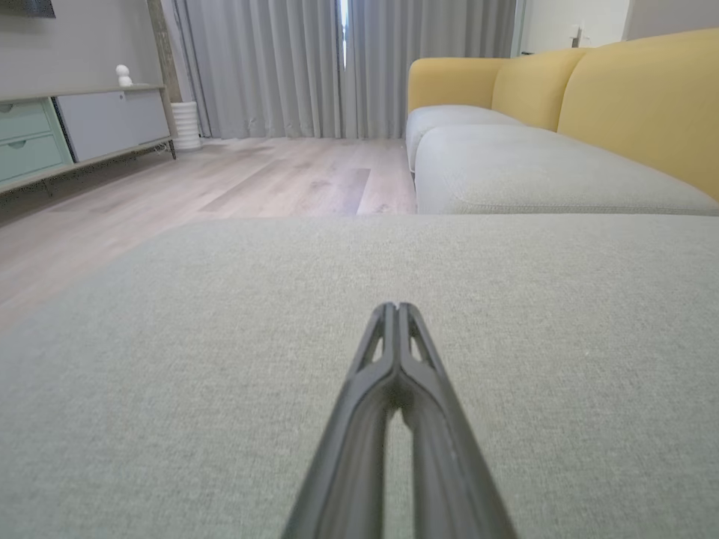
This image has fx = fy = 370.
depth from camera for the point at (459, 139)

Looks like 113.3 centimetres.

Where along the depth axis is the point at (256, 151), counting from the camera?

300.0 centimetres or so.

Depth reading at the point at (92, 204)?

That's 184.9 centimetres.

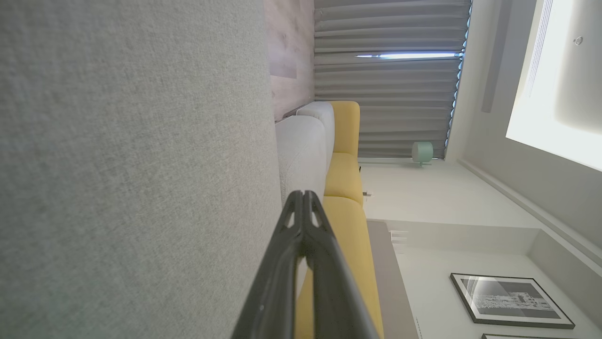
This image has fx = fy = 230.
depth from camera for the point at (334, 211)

Looks like 155.2 centimetres.

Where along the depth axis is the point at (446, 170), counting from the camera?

310.0 centimetres or so.

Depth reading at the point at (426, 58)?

That's 307.1 centimetres.

